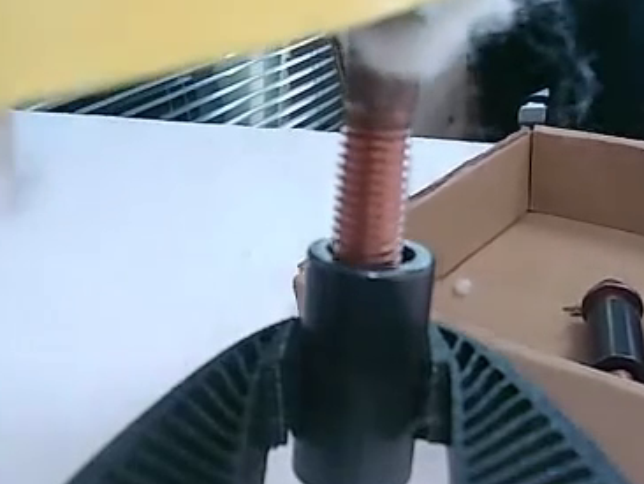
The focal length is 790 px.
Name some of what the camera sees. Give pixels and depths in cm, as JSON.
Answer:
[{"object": "stiff sleeve", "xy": [361, 379], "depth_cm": 12.0}]

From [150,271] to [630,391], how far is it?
0.868ft

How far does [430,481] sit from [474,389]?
136mm

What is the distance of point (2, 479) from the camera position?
27.9 cm

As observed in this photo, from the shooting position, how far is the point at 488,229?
361 millimetres

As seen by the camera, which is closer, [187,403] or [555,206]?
[187,403]

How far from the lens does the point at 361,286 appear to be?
4.55 inches

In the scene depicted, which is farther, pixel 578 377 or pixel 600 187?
pixel 600 187

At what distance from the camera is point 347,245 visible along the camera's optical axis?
4.71 inches

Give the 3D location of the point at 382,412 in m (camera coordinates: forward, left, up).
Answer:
(0.122, -0.009, -0.026)

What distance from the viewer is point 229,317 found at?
349 mm

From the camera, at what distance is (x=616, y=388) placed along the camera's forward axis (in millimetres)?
193

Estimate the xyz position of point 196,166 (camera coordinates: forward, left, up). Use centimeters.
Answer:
(52.3, 8.1, 4.9)

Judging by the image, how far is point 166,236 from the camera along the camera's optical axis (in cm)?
43.6

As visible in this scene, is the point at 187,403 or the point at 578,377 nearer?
the point at 187,403

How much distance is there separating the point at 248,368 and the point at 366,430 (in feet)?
0.07

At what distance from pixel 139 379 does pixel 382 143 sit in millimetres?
231

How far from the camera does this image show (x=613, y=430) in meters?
0.20
